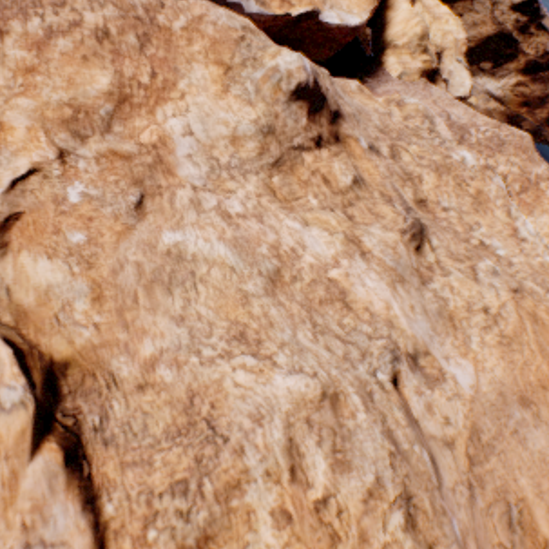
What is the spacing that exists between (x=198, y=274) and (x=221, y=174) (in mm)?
5540

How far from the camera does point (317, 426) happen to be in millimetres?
17136

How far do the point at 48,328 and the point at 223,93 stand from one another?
1390 centimetres

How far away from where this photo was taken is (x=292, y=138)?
2617 centimetres

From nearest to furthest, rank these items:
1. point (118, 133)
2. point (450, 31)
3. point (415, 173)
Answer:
point (118, 133) < point (415, 173) < point (450, 31)

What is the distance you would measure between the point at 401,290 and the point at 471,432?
5.44m

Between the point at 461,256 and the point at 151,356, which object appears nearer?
the point at 151,356

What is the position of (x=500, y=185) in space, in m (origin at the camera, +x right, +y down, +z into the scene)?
(12.89, -5.38, 34.80)

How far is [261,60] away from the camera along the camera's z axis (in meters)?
25.9

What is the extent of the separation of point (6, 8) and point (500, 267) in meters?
25.0

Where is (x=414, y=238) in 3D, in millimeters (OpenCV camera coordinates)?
(6235, -1854, 27441)

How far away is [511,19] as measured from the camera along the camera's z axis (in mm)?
62014

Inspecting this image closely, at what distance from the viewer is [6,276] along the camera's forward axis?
16.1 m

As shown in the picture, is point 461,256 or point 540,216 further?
point 540,216

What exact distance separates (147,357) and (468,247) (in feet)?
58.1

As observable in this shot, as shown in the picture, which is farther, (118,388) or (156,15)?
(156,15)

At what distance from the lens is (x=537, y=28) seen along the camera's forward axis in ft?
208

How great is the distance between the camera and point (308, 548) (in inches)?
610

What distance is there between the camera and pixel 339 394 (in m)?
18.2

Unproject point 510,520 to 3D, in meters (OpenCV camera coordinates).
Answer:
(7.70, 7.98, 22.08)

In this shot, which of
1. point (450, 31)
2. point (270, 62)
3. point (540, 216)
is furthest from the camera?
point (450, 31)

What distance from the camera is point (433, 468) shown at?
19752mm

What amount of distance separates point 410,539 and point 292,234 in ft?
35.3
